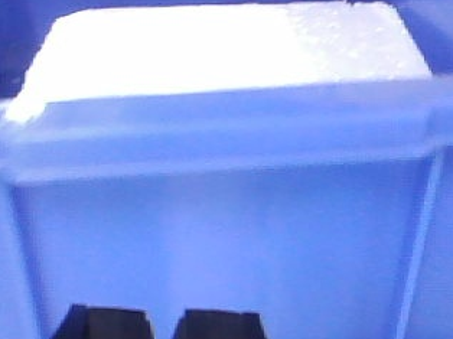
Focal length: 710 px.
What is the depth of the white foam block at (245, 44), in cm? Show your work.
True size ≈ 24.8 cm
Edge pixels: (27, 70), (405, 26)
Size in pixels = √((405 - 27)² + (70 - 26)²) = 381 px
Distance from the camera = focal length · true size / size in pixels = 710 · 24.8 / 381 = 46.2 cm
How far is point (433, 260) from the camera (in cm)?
25.4
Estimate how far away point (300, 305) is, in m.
0.27
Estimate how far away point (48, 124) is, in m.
0.21
